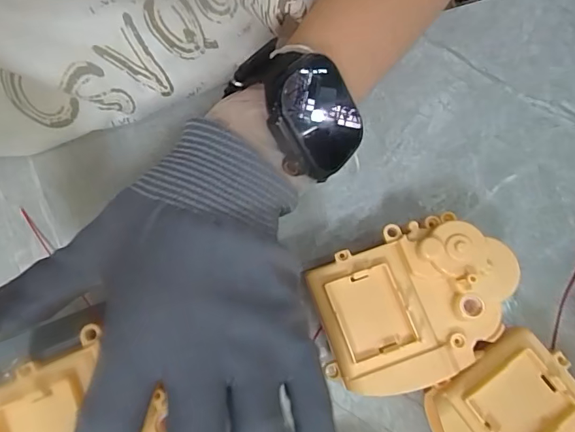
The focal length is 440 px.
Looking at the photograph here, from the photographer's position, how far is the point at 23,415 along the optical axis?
6.88 inches

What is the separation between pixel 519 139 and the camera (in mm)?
279

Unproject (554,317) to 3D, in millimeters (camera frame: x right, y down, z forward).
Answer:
(147, 56, 252)

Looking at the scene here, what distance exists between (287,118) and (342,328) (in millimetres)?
103

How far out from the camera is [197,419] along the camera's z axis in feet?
0.477

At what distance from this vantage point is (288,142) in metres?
0.182

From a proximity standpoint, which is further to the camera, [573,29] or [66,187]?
[573,29]

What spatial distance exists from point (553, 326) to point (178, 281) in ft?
0.693

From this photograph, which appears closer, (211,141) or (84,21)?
(211,141)

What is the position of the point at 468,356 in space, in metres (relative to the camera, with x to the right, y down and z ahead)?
(0.087, 0.067, 0.218)

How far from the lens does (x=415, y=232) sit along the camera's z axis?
22.9cm

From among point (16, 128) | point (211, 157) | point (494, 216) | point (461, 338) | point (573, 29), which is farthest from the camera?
point (573, 29)

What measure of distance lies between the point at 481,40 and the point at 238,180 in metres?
0.212

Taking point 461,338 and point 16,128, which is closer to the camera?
point 461,338

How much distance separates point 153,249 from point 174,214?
16 mm

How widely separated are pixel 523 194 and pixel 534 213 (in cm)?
1.3

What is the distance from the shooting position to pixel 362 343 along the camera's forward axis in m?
0.214

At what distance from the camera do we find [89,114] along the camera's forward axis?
0.807 ft

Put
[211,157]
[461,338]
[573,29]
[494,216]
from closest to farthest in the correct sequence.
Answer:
[211,157], [461,338], [494,216], [573,29]

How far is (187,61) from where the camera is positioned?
0.255m

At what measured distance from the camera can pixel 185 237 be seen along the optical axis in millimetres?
160

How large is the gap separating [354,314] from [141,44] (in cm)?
18.3

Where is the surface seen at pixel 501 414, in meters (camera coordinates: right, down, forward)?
(0.098, 0.091, 0.209)
